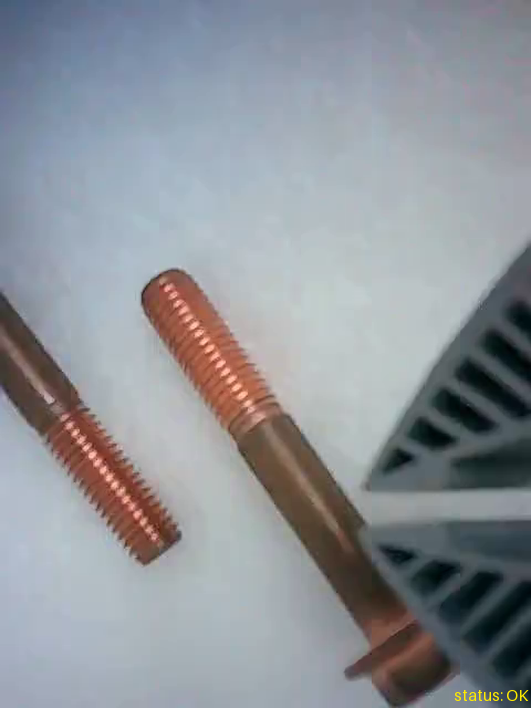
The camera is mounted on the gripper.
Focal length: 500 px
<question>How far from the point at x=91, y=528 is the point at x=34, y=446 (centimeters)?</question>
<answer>The real-world distance between the point at x=34, y=446 and the point at x=91, y=528 is approximately 3.2 centimetres.</answer>
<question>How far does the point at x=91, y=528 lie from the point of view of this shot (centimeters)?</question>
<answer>The distance from the camera to the point at x=91, y=528 is 16.1 centimetres.</answer>
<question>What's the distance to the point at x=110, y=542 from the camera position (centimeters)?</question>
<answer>From the look of it, the point at x=110, y=542 is 16.3 centimetres from the camera.</answer>
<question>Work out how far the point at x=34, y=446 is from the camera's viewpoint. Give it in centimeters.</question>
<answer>The camera's distance to the point at x=34, y=446 comes out to 15.6 centimetres.</answer>
